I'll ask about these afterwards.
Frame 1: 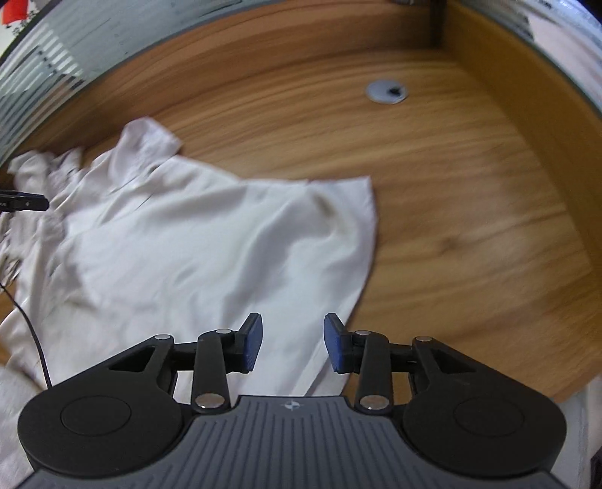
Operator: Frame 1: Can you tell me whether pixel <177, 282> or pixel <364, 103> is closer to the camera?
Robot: Pixel <177, 282>
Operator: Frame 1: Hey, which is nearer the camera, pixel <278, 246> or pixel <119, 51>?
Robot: Pixel <278, 246>
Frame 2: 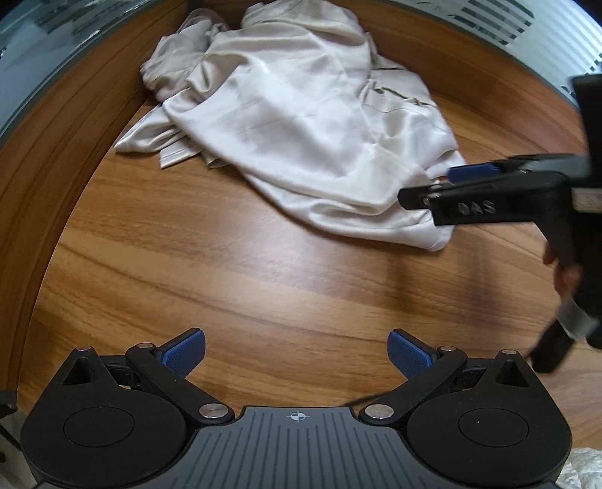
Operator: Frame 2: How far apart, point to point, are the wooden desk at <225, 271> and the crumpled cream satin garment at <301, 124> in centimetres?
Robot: 16.6 cm
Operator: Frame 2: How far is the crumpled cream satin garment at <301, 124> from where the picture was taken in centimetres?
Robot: 27.1 cm
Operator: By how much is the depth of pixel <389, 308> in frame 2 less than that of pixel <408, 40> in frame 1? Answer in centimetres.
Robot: 13.9 cm
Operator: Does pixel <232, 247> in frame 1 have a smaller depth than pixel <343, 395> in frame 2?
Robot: No
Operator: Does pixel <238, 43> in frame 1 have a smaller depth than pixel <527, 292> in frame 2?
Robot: No
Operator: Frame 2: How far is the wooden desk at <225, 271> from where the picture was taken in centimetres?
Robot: 24.3 cm
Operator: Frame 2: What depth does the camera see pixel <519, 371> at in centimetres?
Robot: 6.7 cm
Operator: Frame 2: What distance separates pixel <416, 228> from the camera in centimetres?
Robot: 25.5 cm
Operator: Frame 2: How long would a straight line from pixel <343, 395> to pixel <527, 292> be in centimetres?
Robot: 26.3 cm
